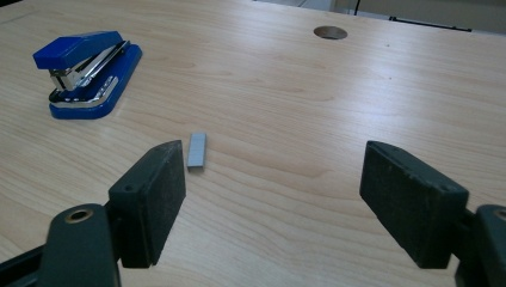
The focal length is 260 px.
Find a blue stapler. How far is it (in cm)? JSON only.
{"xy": [90, 61], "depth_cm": 25.5}
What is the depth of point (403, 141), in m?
0.224
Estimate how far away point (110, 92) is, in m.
0.257
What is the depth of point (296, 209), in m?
0.179
